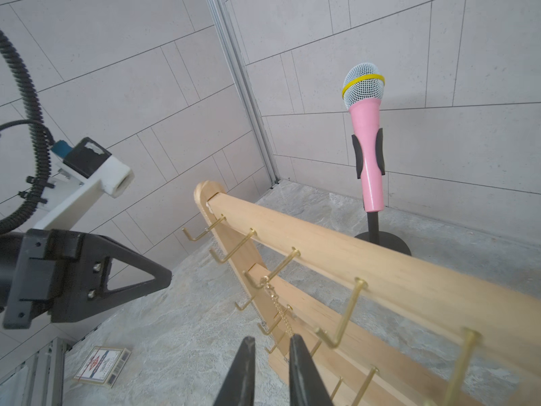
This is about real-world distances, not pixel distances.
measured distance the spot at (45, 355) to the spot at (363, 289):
30 inches
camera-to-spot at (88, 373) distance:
17 inches
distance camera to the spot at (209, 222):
8 inches
